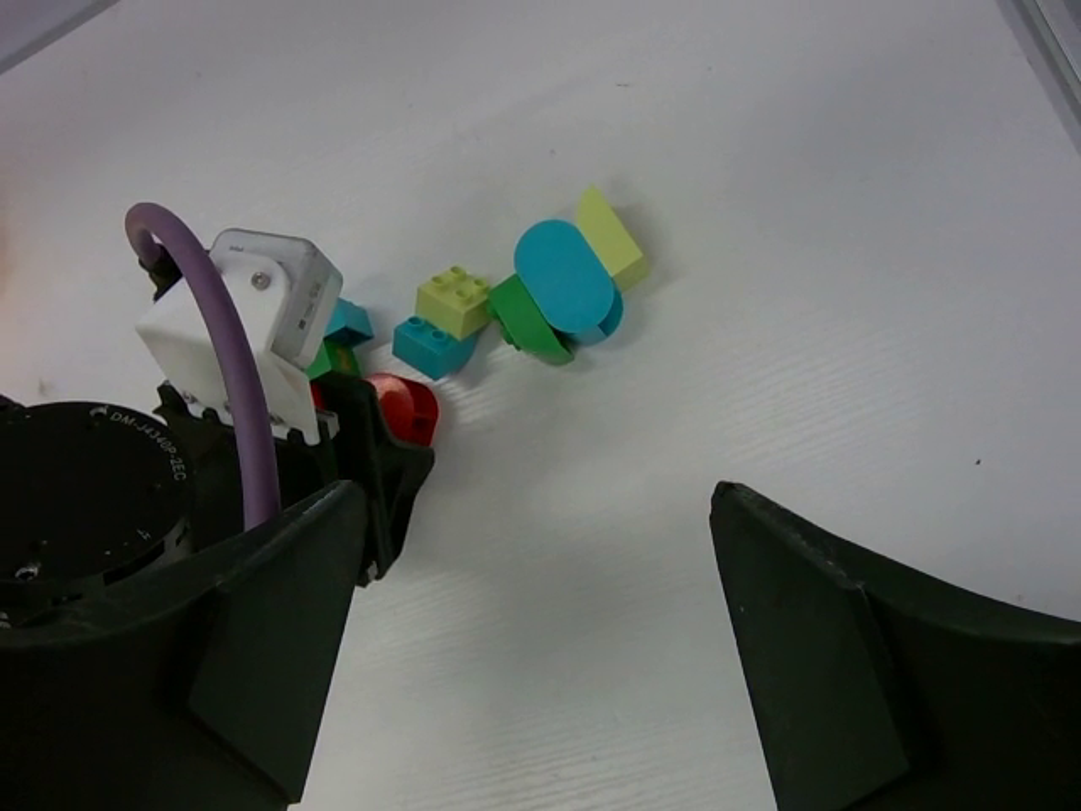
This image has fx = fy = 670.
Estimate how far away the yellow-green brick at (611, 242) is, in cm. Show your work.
Actual span ≈ 5.2 cm
Edge pixels: (581, 196), (638, 281)
Span in pixels = √((638 - 581)² + (281 - 196)²) = 102 px
Depth = focal length × actual span / span in pixels = 670 × 5.2 / 102 = 34.2 cm
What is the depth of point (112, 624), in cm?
7.2
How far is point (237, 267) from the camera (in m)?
0.220
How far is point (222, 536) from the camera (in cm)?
23.2
